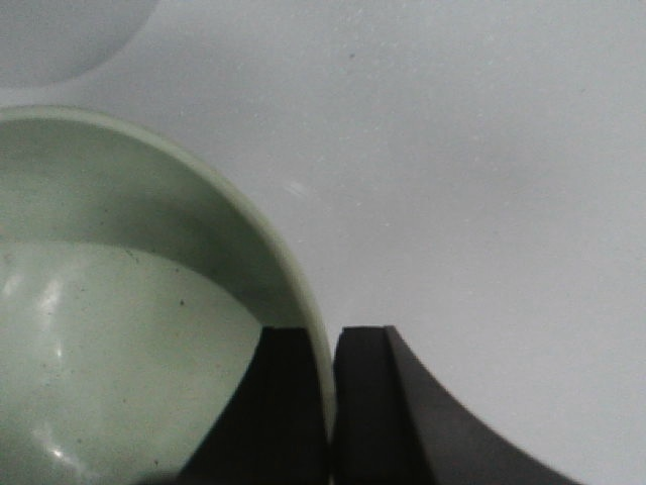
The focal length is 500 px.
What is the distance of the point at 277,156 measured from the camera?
19.8 centimetres

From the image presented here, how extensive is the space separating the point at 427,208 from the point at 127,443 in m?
0.130

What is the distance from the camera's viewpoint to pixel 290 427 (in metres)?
0.080

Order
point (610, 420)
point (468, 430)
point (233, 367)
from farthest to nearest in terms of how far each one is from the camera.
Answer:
point (610, 420)
point (233, 367)
point (468, 430)

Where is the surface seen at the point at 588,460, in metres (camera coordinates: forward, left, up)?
(0.192, -0.103, -0.088)

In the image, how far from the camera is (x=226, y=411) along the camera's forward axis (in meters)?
0.084

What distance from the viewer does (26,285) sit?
0.154 m

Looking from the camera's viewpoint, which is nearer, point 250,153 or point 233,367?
point 233,367

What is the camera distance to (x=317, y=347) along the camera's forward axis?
10.7 cm

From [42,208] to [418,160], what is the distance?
5.10 inches

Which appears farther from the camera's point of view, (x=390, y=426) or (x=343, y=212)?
(x=343, y=212)

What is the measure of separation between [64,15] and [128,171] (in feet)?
0.348

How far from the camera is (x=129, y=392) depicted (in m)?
0.154

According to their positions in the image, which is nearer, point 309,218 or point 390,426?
point 390,426

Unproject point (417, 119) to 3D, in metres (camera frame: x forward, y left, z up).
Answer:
(0.193, -0.038, 0.043)

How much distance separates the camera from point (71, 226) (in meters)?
0.151

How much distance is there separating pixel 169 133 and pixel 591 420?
0.652 ft

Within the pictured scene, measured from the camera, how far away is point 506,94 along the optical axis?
7.51 inches

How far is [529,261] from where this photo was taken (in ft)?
0.628

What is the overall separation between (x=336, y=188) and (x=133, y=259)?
8.1 centimetres

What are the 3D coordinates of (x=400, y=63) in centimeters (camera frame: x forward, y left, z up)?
(19.3, -3.1, 6.5)

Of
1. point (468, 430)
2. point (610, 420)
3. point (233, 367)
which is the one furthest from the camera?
point (610, 420)

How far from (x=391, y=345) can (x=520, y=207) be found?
111 mm
